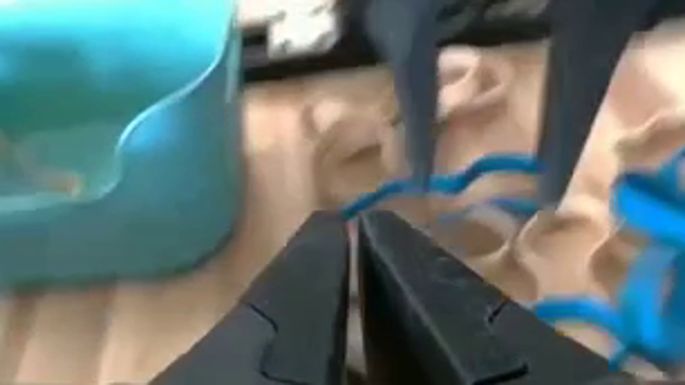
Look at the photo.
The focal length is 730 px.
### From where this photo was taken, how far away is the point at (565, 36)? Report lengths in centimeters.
I'd estimate 20.9 centimeters.

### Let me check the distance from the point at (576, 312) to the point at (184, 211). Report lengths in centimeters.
roughly 19.3 centimeters

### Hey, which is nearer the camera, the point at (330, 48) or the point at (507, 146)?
That would be the point at (507, 146).

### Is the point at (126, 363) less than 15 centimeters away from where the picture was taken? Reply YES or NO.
NO.

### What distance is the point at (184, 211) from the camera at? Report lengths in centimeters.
Around 37.3 centimeters.

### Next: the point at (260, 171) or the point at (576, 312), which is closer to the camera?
The nearer one is the point at (576, 312).

